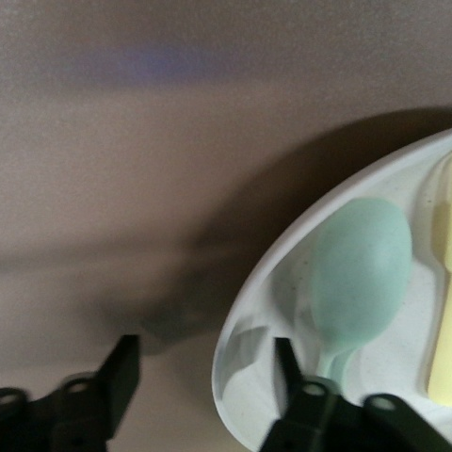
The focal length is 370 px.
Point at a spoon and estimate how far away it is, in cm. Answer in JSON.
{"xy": [363, 247], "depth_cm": 12.0}
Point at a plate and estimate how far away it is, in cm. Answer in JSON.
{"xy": [268, 310], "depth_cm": 15.1}
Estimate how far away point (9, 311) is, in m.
0.136
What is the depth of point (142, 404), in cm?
17.8
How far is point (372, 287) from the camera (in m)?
0.126
